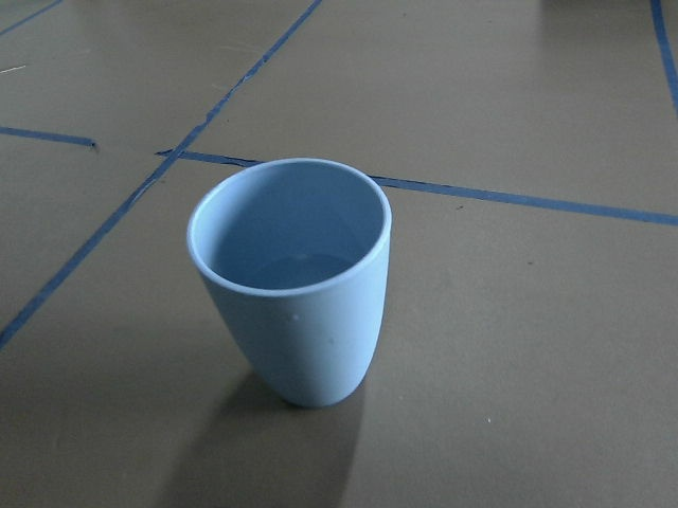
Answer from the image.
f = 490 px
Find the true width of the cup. 2.8 inches
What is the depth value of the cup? 9.5 inches
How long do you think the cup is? 4.4 inches
